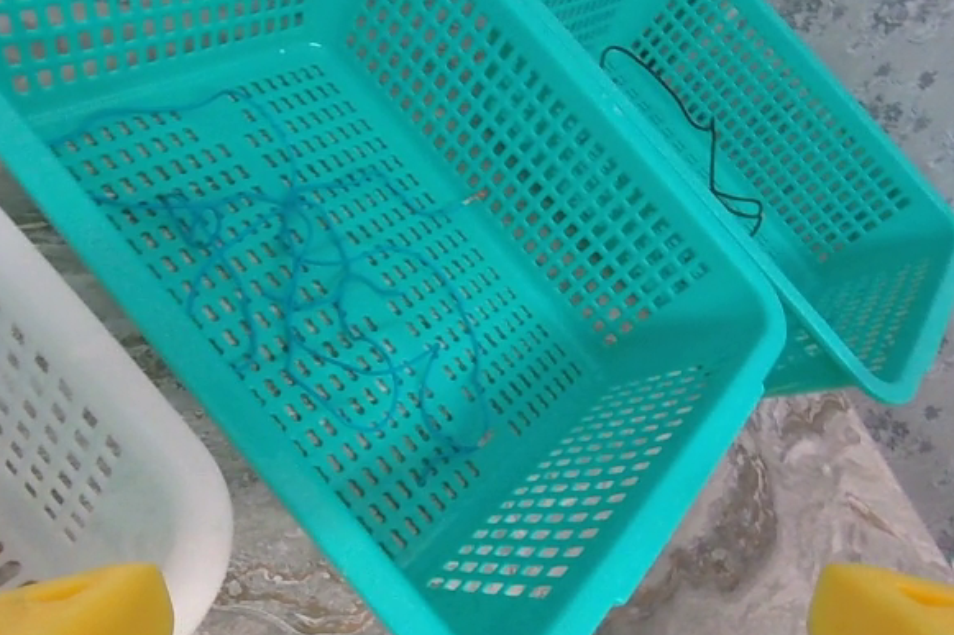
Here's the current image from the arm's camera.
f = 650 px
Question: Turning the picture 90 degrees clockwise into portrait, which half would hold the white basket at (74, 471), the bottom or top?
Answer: Top

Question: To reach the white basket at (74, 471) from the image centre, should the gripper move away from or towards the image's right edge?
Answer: Away from

